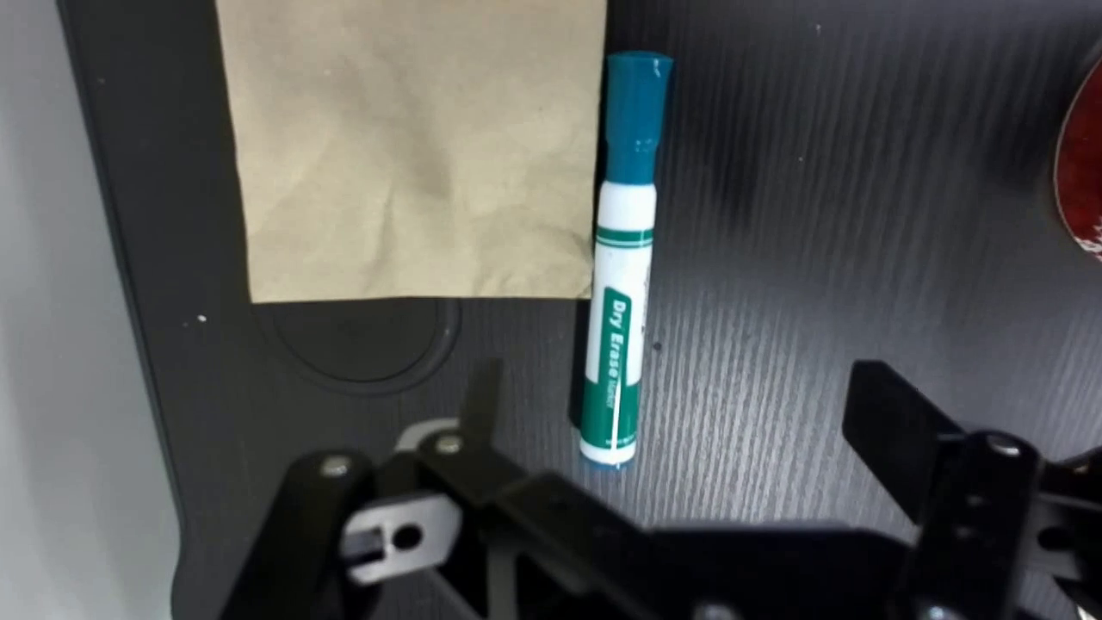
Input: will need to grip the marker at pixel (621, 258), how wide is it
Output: 1.8 cm, roughly.
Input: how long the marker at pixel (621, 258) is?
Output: Approximately 13.1 cm.
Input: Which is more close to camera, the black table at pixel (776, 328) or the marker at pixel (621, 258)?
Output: The marker is the nearer one.
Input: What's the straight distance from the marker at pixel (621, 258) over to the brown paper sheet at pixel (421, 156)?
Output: They're about 6.8 cm apart.
